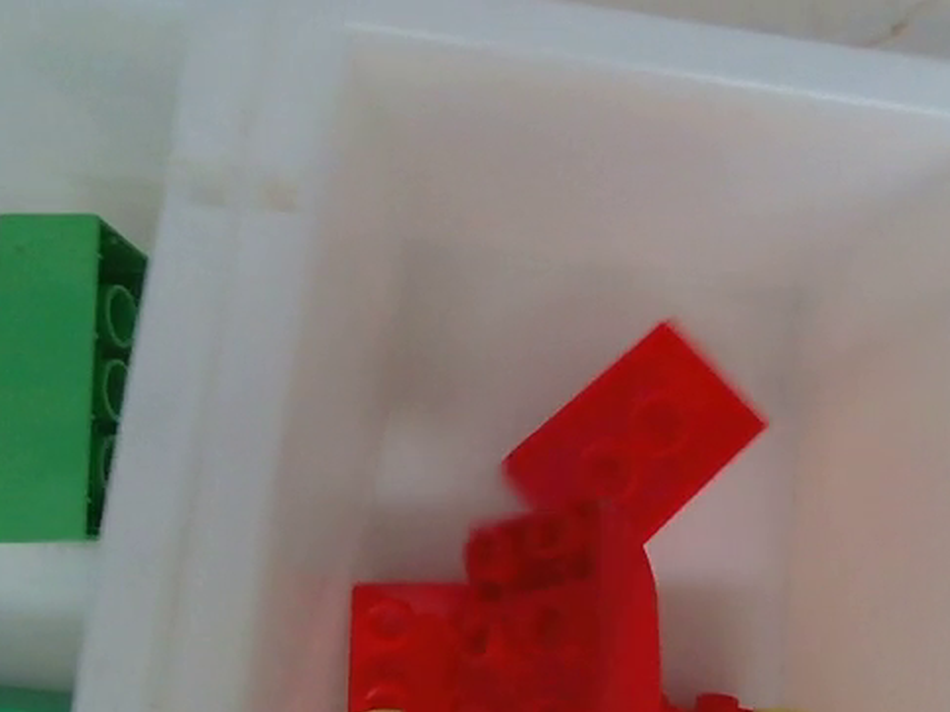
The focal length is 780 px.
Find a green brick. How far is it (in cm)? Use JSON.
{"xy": [63, 276], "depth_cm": 14.8}
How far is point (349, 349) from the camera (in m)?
0.134
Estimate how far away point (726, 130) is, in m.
0.124
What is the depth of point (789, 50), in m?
0.117
